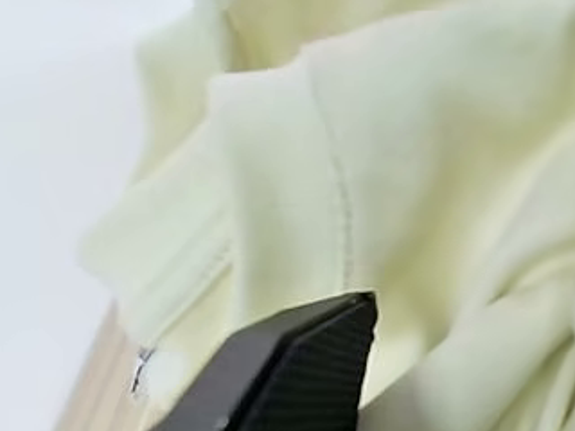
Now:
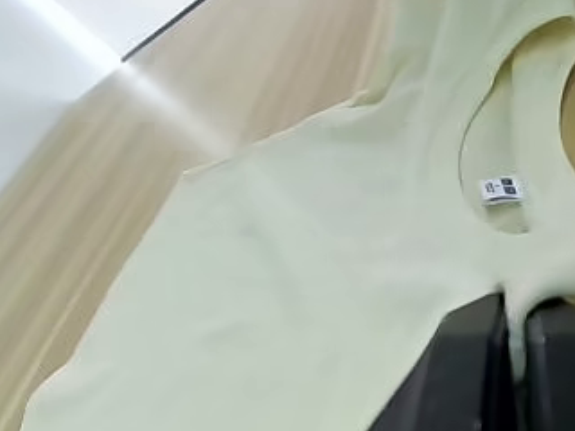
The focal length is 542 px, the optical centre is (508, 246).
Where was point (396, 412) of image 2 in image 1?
on the gripper
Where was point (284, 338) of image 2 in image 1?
hidden
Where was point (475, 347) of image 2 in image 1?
on the gripper
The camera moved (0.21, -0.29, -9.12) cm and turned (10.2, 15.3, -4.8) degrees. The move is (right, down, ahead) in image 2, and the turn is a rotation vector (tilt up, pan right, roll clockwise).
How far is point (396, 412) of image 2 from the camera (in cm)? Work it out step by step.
Same point in image 1: it moves with the camera, so can't triangulate
Depth ≈ 6.8 cm
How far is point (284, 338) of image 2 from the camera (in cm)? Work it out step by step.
Same point in image 1: hidden, so can't triangulate
Depth ≈ 19.8 cm
